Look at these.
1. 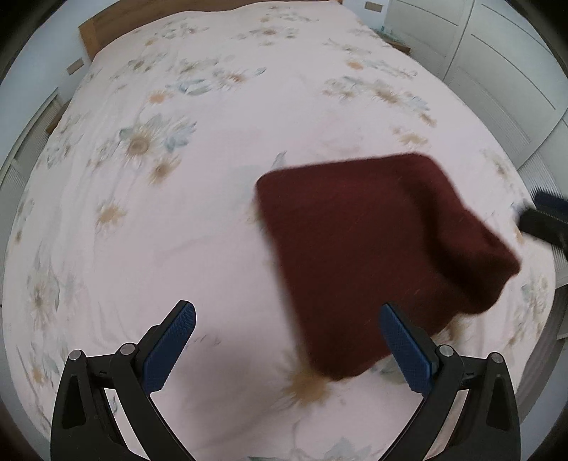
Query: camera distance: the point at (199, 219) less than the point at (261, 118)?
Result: Yes
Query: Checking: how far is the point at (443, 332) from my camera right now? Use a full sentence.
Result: The distance from the camera to the point at (443, 332) is 216 mm.
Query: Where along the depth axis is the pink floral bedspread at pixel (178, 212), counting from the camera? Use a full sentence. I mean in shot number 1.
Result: The camera sees the pink floral bedspread at pixel (178, 212) at a depth of 264 mm.
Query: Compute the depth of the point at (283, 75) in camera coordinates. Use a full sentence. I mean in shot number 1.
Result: From where the picture was taken, the point at (283, 75) is about 412 mm away.
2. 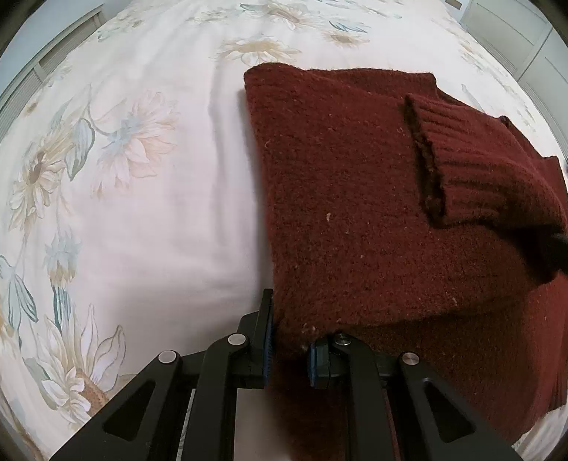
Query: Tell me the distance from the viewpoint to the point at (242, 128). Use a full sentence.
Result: Judging by eye, the point at (242, 128) is 138 mm from the camera.
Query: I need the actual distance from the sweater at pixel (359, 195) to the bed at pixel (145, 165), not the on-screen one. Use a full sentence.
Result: A string stretched from the sweater at pixel (359, 195) to the bed at pixel (145, 165) would measure 132 mm.
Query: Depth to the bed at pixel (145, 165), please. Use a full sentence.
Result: The distance between the camera and the bed at pixel (145, 165) comes out to 126 mm.
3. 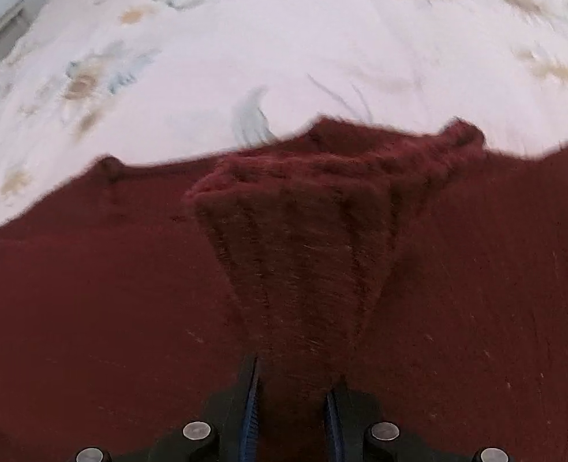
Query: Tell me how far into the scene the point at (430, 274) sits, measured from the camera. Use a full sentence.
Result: Relative to the camera, the point at (430, 274) sits at a depth of 157 mm.
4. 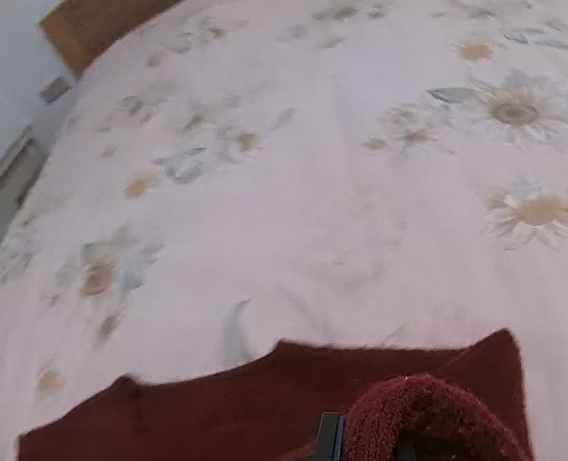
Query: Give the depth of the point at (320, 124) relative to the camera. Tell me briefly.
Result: The scene depth at the point at (320, 124) is 554 mm.
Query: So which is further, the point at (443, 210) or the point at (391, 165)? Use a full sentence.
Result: Comparing the point at (443, 210) with the point at (391, 165), the object at greater depth is the point at (391, 165).
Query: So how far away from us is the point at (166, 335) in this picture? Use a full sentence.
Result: From the viewpoint of this photo, the point at (166, 335) is 406 mm away.
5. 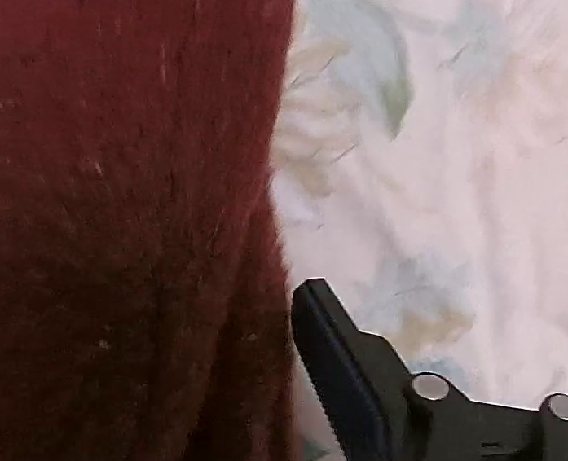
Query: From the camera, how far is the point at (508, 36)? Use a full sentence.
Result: Looking through the camera, the point at (508, 36) is about 206 mm away.
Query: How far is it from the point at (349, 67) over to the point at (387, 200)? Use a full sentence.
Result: Taking depth into account, the point at (349, 67) and the point at (387, 200) are 57 mm apart.
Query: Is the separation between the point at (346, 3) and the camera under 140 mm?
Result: No
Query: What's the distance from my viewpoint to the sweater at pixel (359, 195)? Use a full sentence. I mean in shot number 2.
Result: From where the picture was taken, the sweater at pixel (359, 195) is about 107 mm away.
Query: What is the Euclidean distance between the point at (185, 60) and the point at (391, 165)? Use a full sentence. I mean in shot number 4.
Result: The vector from the point at (185, 60) to the point at (391, 165) has a length of 822 mm.
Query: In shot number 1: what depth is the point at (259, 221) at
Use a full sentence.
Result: The point at (259, 221) appears at a camera distance of 261 mm.
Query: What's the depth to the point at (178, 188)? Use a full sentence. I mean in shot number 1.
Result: Judging by eye, the point at (178, 188) is 279 mm from the camera.
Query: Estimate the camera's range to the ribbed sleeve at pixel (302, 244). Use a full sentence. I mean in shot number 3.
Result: The ribbed sleeve at pixel (302, 244) is at a depth of 79 mm.
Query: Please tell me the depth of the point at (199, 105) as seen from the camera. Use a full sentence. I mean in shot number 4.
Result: From where the picture was taken, the point at (199, 105) is about 843 mm away.
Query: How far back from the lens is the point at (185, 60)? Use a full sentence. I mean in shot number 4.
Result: The photo places the point at (185, 60) at a depth of 1048 mm.
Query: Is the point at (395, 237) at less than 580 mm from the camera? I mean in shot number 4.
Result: Yes
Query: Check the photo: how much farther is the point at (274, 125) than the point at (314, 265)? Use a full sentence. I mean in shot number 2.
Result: The depth offset of the point at (274, 125) relative to the point at (314, 265) is 21 mm.
